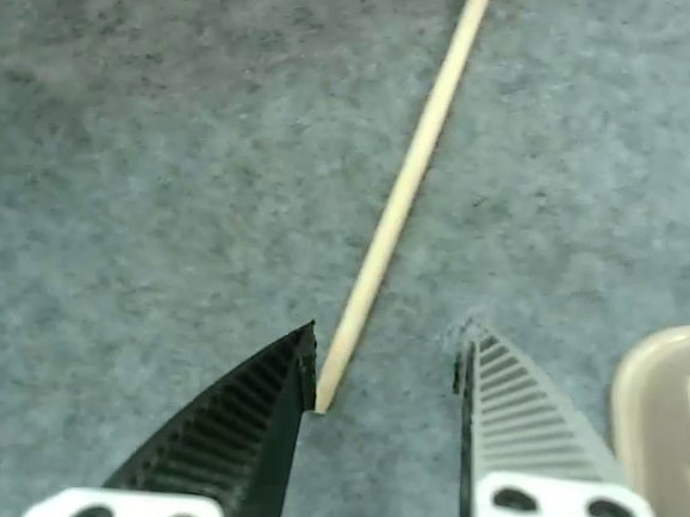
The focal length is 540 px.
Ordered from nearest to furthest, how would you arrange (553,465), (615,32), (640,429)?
(553,465) < (640,429) < (615,32)

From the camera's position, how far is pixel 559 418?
0.306 feet

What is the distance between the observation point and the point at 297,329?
0.433 feet

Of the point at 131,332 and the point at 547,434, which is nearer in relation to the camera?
the point at 547,434

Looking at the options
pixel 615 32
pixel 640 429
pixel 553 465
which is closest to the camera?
pixel 553 465

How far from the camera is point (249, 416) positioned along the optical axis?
0.102m

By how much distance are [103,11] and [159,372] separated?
105mm

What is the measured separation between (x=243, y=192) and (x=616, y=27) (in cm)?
10.7

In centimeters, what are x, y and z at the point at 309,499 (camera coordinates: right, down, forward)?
(-0.9, 5.8, 13.1)

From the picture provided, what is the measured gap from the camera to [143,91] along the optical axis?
0.500 ft

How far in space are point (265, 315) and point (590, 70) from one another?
105 mm

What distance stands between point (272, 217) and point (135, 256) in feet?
0.127

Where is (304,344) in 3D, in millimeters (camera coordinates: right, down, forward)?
(-9, 20, 126)

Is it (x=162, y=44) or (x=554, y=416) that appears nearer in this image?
(x=554, y=416)

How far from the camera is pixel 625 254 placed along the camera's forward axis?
0.432 feet

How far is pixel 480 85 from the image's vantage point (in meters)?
0.142

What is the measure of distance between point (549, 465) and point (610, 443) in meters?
0.053

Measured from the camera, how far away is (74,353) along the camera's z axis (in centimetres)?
14.3

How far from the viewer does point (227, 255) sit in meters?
0.143

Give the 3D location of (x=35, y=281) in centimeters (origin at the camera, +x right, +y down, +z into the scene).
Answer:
(-8.4, 0.6, 14.7)

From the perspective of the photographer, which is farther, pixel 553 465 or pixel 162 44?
pixel 162 44

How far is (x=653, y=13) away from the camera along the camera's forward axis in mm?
140

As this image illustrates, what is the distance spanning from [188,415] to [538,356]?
82 mm
